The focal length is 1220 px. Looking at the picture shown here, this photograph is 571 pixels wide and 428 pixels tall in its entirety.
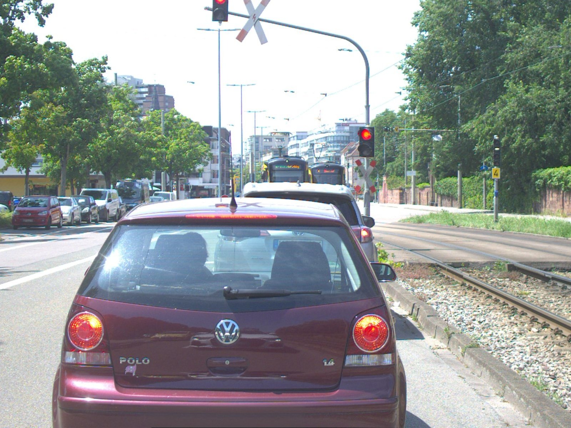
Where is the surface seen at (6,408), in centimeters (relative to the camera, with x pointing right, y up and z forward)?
(-194, -134, 848)

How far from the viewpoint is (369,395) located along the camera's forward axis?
526cm

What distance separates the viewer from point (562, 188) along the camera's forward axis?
6546 cm

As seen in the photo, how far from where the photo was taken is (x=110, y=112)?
7357 centimetres

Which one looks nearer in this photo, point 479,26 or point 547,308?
point 547,308

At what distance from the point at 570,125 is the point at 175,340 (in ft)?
211

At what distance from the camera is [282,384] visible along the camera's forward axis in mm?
5227

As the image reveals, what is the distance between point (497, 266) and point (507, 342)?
39.0 ft

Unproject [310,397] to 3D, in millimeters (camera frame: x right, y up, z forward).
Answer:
(105, -773, 5174)

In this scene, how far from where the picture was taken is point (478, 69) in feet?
248

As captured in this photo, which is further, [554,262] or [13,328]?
[554,262]

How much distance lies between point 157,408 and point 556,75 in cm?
6709

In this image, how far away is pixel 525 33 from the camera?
7232 cm

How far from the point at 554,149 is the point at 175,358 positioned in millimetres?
65292

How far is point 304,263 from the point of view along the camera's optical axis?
5641 millimetres

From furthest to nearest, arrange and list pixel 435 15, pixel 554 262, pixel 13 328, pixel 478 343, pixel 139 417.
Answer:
pixel 435 15
pixel 554 262
pixel 13 328
pixel 478 343
pixel 139 417

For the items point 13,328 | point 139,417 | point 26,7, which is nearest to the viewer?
point 139,417

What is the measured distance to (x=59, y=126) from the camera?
63.3 m

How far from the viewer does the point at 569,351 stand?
464 inches

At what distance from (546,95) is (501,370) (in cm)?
5836

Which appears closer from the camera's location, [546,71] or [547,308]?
[547,308]

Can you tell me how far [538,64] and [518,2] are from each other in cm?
391

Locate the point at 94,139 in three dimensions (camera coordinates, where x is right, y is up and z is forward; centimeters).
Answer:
(-1140, 444, 7290)
